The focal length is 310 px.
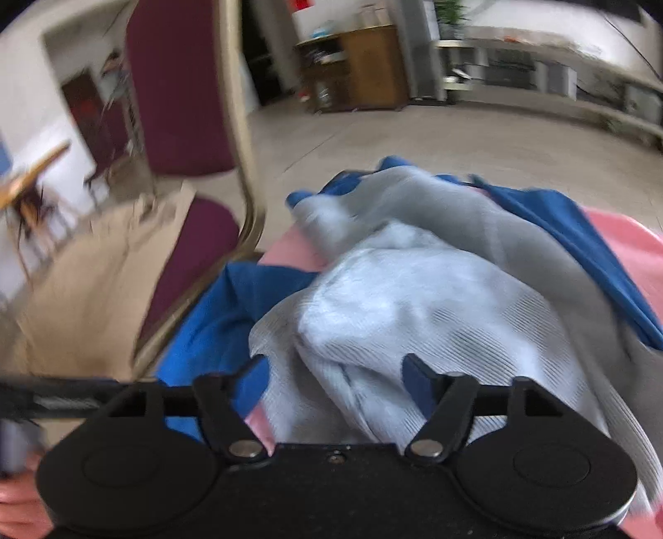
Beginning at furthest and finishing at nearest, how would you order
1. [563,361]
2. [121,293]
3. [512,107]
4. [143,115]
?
[512,107] > [143,115] > [121,293] > [563,361]

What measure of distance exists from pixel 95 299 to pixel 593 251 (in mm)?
532

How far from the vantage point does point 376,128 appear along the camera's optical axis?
1.67 m

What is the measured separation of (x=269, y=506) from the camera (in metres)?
0.04

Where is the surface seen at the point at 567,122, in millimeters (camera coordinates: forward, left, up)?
(1329, -1452, 1040)

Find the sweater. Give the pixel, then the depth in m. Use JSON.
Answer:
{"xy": [419, 286], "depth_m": 0.211}

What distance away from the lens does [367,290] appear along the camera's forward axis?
0.694 feet

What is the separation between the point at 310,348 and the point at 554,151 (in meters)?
1.59

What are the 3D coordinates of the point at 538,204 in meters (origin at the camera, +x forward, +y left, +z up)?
(0.301, -0.238, 0.097)

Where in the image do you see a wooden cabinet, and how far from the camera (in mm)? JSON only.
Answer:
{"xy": [369, 71], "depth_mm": 1676}

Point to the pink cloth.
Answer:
[622, 236]

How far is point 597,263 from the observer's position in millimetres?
219

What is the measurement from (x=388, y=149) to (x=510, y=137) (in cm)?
66.1

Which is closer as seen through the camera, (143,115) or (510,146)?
(143,115)

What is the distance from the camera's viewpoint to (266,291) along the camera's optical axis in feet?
0.90

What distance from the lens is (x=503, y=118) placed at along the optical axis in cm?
146.7

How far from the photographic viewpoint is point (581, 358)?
0.17 metres

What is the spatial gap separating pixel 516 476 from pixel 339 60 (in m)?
2.31

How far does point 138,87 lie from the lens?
391 millimetres

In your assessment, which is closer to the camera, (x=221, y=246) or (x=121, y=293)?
(x=121, y=293)
